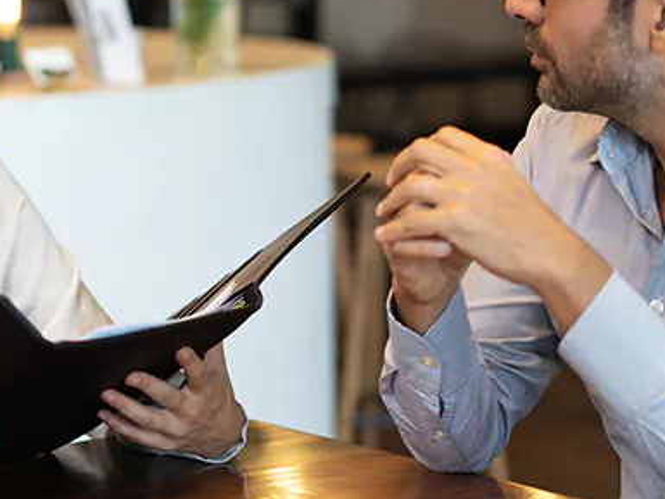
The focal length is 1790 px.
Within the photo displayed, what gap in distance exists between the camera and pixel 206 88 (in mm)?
3541

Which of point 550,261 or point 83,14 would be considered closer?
point 550,261

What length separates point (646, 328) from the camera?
1.48m

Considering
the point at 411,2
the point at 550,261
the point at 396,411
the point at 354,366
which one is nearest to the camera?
the point at 550,261

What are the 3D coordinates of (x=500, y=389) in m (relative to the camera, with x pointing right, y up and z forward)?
(0.17, -0.14, 1.86)

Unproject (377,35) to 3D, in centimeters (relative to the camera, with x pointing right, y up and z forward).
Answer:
(20, 96, 802)

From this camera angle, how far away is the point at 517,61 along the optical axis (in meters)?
7.36

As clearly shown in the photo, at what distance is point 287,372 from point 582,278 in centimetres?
239

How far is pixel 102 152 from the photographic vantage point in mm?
3377

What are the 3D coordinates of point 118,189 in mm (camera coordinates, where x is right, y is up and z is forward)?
(-411, 116, 3413)

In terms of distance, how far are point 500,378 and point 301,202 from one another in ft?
6.57

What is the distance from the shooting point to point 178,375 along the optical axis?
1.77 m

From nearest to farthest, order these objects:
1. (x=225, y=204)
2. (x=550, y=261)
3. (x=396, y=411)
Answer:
(x=550, y=261) → (x=396, y=411) → (x=225, y=204)

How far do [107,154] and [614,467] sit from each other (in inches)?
66.2

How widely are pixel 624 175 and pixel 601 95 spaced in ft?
0.43

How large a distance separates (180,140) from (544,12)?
188 cm

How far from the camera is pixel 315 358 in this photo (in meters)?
3.96

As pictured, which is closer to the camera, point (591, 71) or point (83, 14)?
point (591, 71)

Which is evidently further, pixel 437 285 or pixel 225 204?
pixel 225 204

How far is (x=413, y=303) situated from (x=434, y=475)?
0.16 meters

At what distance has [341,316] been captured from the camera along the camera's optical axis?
19.4 ft

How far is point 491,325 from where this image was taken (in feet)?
6.17

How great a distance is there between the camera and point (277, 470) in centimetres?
171
